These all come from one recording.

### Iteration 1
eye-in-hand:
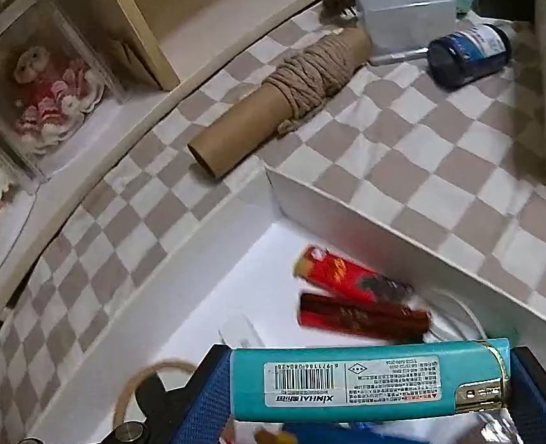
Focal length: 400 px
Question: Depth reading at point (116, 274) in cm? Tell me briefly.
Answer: It's about 33.4 cm away.

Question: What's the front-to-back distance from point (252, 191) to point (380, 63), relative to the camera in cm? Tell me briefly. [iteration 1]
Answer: Point (380, 63) sits 10.0 cm further back.


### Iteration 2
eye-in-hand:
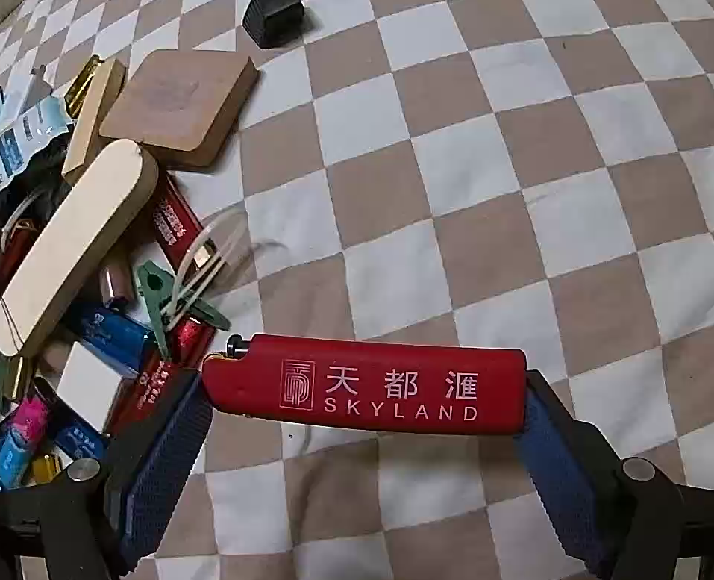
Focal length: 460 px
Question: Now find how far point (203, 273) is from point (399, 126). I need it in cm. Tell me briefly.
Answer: My estimate is 10.8 cm.


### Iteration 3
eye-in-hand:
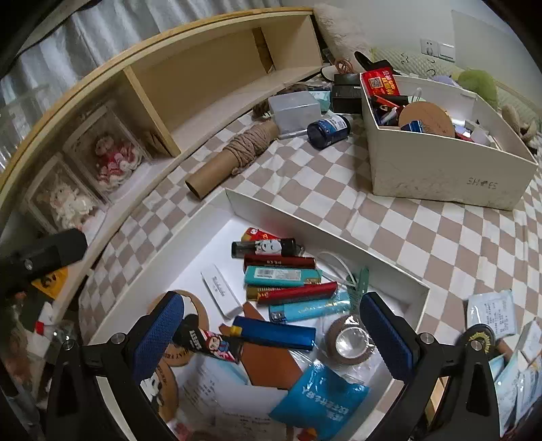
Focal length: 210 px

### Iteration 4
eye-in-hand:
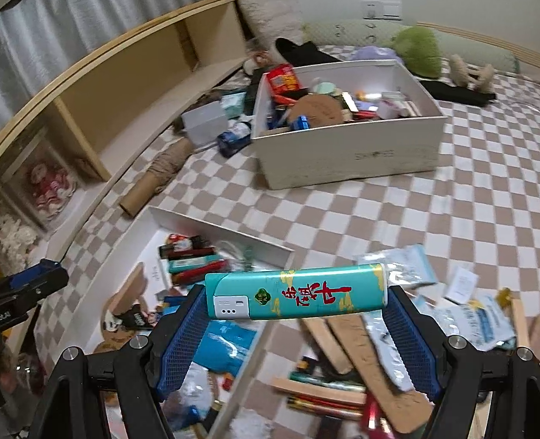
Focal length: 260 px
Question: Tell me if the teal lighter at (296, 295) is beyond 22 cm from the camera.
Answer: No

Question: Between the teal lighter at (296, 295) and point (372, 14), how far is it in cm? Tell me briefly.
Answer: Straight line: 122.2 cm.

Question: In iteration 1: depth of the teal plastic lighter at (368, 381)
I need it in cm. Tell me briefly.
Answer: Its depth is about 9.9 cm.

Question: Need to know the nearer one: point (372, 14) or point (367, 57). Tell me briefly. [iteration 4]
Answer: Point (367, 57) is nearer the lens.

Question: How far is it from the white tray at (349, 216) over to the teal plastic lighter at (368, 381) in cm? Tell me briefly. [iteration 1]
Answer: approx 14.9 cm

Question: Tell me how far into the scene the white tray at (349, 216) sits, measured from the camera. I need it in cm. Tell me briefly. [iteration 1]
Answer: That's 23.8 cm.

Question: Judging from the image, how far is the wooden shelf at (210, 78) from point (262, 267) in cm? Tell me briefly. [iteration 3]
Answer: I get 72.6 cm.

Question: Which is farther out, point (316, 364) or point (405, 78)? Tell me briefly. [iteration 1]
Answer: My answer is point (405, 78).

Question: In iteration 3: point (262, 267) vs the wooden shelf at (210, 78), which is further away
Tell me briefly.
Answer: Looks like the wooden shelf at (210, 78).

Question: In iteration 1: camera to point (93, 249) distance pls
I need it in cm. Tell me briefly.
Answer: The camera is 36.8 cm from point (93, 249).

